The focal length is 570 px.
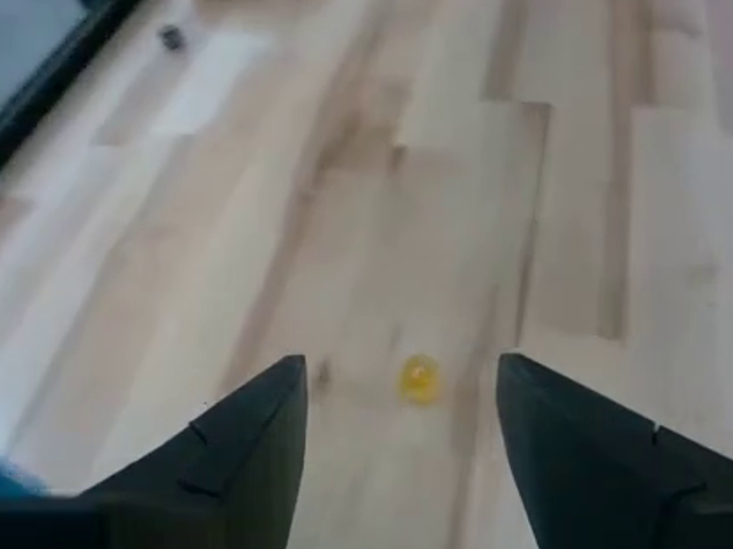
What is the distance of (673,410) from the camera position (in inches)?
8.98

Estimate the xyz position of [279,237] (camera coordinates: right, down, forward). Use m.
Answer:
(-0.048, -0.020, 0.315)

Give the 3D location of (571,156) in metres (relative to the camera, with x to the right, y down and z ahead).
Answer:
(0.112, -0.065, 0.315)

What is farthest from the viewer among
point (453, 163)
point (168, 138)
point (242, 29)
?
point (242, 29)

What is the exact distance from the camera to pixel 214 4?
1.570 feet

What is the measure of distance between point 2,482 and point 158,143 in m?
0.251

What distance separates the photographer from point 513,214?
298 mm

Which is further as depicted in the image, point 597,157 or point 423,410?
point 597,157

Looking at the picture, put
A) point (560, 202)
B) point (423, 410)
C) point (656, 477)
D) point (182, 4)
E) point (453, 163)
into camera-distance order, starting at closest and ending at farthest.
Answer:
point (656, 477), point (423, 410), point (560, 202), point (453, 163), point (182, 4)

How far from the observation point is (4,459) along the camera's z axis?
0.858ft

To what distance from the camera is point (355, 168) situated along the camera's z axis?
0.336m

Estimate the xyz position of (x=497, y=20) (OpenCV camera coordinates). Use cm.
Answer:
(9.1, -17.7, 39.9)

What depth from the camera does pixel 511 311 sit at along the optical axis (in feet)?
0.872

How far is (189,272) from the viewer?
31.1cm

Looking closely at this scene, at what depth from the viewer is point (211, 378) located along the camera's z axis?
10.63 inches

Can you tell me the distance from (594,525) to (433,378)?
17.9cm

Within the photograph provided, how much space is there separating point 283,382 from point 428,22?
0.382 m

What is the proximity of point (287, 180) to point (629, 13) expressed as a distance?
254mm

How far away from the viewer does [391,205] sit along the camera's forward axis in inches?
12.41

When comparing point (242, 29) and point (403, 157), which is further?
point (242, 29)

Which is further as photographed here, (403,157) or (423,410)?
(403,157)

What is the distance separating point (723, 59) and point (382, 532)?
328 millimetres
